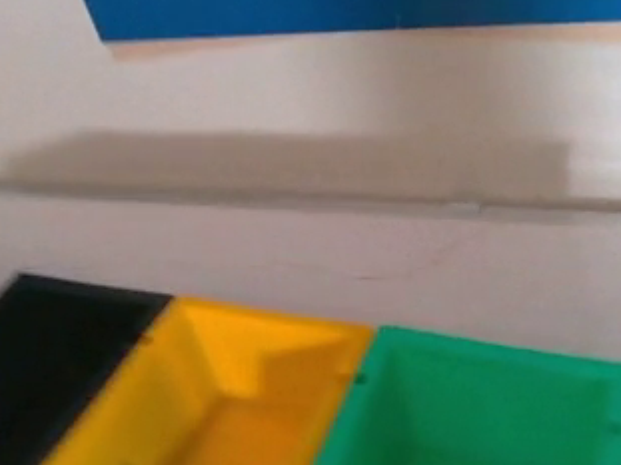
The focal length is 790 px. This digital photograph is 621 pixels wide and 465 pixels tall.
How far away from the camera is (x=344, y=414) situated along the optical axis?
343mm

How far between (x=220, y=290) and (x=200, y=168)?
15.1 centimetres

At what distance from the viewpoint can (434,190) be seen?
0.60 meters

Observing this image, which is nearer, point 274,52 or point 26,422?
point 26,422

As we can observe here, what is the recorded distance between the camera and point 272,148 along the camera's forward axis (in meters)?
0.63

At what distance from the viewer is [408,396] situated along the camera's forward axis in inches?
15.26

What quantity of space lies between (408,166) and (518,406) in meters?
0.27

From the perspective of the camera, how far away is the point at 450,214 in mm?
572

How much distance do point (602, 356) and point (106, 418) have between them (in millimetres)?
266

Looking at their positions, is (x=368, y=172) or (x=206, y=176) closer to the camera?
(x=368, y=172)

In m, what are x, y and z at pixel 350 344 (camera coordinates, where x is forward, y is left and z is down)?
(0.382, -0.020, 0.054)

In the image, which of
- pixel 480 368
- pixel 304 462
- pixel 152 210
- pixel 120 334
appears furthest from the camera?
pixel 152 210

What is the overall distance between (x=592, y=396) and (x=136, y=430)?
0.22 metres

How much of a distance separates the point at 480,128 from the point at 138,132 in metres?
0.29

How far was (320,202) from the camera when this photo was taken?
0.63 m

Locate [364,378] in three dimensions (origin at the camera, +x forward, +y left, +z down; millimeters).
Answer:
(360, -25, 67)

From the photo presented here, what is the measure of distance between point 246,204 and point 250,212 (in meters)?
0.02

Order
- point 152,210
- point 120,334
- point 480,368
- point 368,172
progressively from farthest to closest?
1. point 152,210
2. point 368,172
3. point 120,334
4. point 480,368

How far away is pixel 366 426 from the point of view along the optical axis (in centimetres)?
35.0

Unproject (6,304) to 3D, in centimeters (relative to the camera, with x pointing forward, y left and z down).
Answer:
(47.6, 17.9, 4.2)

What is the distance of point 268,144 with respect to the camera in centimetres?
62.9

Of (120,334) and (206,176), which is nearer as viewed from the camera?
(120,334)

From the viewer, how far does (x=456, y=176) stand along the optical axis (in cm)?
58.2
